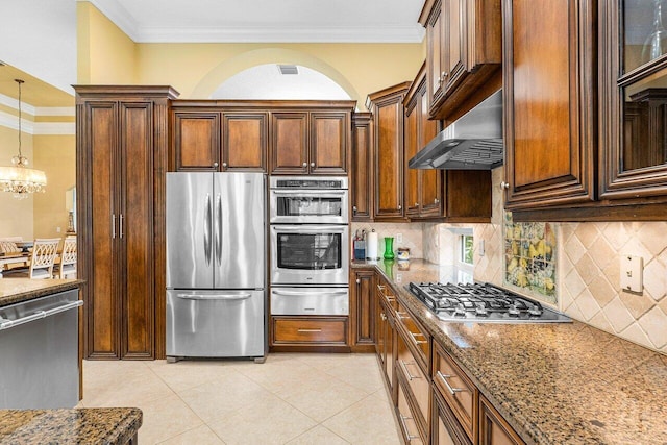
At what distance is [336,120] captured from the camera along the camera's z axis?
11.9 ft

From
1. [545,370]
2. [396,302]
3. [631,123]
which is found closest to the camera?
[631,123]

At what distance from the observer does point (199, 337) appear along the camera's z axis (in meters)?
3.40

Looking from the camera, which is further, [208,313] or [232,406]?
[208,313]

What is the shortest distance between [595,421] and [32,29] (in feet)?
19.3

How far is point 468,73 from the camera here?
1582mm

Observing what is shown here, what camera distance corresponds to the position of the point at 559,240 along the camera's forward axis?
63.4 inches

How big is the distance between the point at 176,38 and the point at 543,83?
408 centimetres

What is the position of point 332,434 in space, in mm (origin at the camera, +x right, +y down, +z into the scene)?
(-3, 1309, 2273)

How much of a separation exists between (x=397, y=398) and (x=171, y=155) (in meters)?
2.89

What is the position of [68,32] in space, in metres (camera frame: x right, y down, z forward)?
(-3.07, -2.19, 4.25)

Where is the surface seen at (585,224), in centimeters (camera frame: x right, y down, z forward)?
(99, 1, 144)

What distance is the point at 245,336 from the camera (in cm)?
340

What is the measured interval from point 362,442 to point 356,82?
11.3 ft

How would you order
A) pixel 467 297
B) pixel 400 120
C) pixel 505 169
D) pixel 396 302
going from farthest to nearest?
1. pixel 400 120
2. pixel 396 302
3. pixel 467 297
4. pixel 505 169

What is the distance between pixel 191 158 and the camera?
357 centimetres

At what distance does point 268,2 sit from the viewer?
11.6 ft

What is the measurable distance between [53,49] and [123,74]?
1.75 meters

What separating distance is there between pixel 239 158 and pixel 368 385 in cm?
235

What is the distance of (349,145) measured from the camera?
360 centimetres

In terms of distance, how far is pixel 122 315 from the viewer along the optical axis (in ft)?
11.2

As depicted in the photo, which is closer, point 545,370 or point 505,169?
point 545,370

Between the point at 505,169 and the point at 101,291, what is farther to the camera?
the point at 101,291
